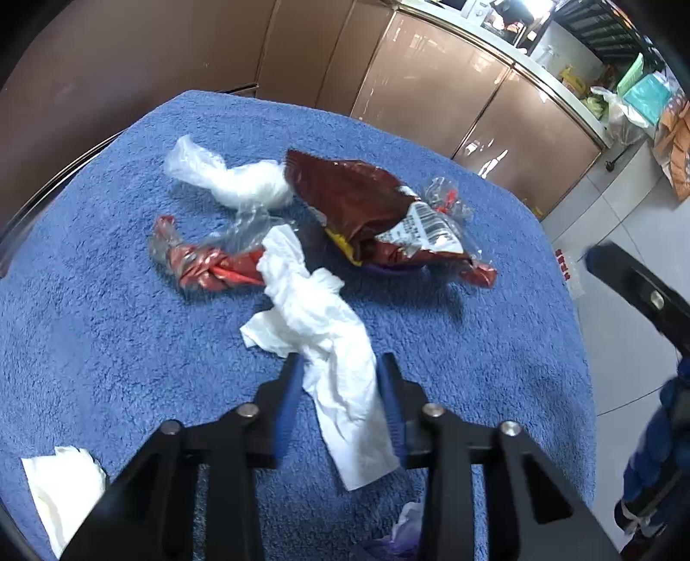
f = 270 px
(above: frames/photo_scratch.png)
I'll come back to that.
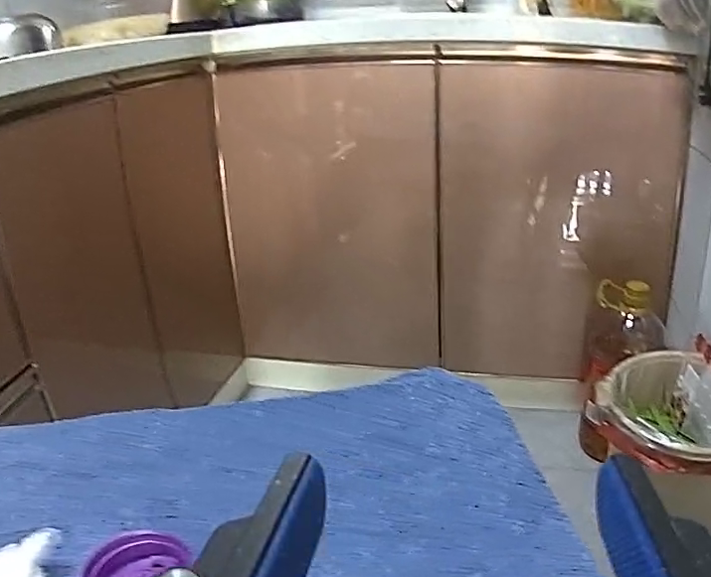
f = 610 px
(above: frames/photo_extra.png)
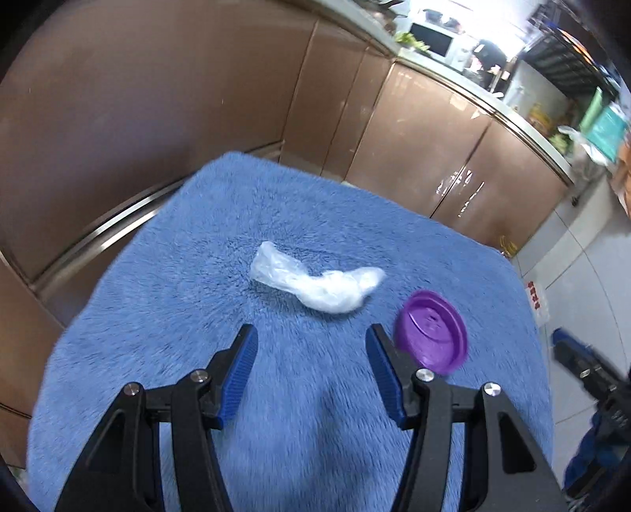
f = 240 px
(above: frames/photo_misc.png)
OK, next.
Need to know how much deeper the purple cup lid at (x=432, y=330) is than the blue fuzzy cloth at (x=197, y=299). 0.036 m
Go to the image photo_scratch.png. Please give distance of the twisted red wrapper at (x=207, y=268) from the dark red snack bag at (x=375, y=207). 0.085 m
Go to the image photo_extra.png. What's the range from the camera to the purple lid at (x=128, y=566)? 0.371 m
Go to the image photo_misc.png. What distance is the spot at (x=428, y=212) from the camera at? 1.008 m
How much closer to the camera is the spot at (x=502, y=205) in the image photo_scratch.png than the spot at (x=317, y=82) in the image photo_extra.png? 0.797 m
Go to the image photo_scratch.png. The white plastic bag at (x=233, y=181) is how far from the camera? 0.145 m
